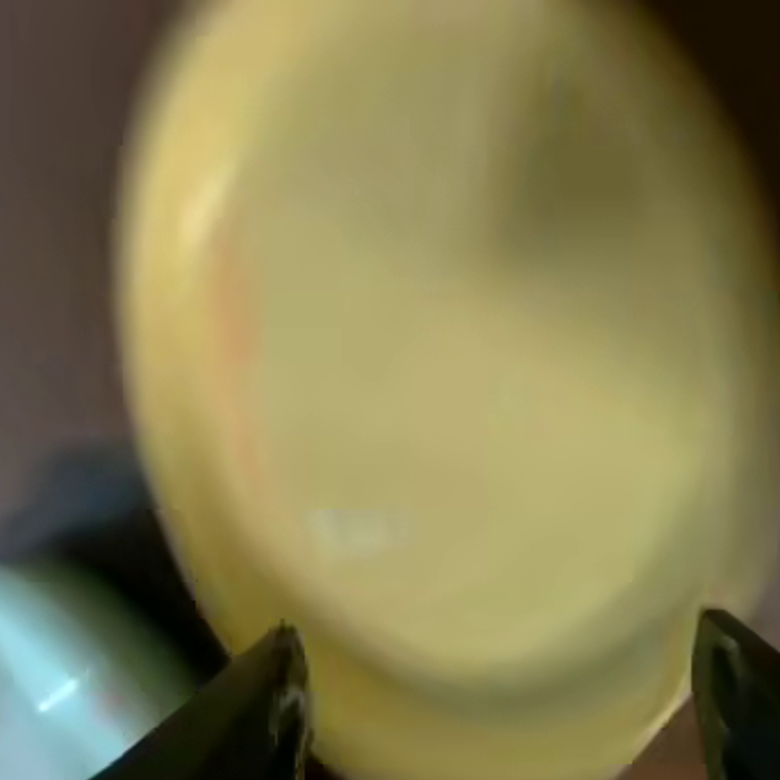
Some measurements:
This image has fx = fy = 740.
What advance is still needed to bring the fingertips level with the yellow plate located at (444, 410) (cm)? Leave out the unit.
9.8
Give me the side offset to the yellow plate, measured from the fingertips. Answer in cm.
1.0 to the left
